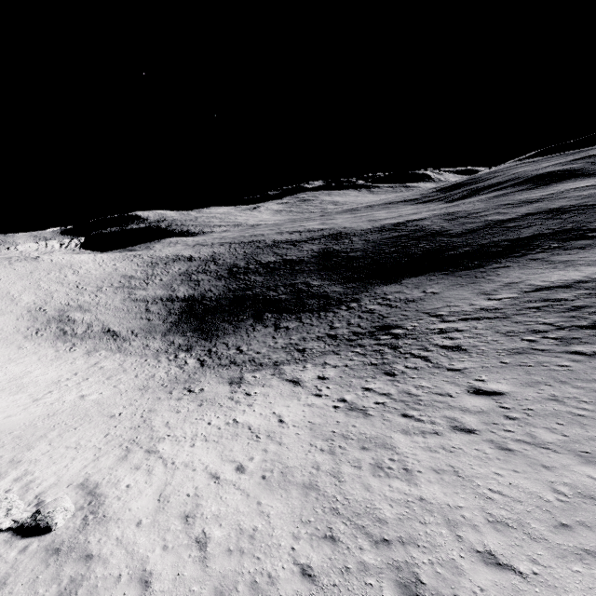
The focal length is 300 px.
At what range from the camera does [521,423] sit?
10844mm

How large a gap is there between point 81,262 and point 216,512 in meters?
86.8

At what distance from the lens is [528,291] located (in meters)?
24.9

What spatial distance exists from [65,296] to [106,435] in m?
51.9

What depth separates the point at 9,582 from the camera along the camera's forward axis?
7.90m

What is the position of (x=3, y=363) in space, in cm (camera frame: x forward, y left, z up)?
(3525, 3486, -777)

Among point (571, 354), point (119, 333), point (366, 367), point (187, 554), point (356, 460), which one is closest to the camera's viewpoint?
point (187, 554)

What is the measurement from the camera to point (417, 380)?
649 inches

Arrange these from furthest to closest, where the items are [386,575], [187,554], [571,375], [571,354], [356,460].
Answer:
[571,354] → [571,375] → [356,460] → [187,554] → [386,575]

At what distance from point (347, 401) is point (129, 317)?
48.3 meters

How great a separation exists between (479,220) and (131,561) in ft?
213

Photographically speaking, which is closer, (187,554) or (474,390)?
(187,554)

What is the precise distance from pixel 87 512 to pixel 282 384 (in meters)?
13.0

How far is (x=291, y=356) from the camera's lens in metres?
28.0

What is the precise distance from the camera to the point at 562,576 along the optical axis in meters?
5.92

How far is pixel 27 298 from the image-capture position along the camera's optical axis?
54.1m

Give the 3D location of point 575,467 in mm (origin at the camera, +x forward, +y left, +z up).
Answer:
(8445, -7852, -4790)

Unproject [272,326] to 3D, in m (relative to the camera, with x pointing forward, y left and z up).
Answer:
(39.59, 3.40, -3.77)

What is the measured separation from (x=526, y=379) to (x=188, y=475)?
1532 centimetres

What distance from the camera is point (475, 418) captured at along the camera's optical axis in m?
11.8

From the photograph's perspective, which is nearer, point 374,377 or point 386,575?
point 386,575

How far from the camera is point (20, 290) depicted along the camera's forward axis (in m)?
56.2

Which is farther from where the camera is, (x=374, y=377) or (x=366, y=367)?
(x=366, y=367)
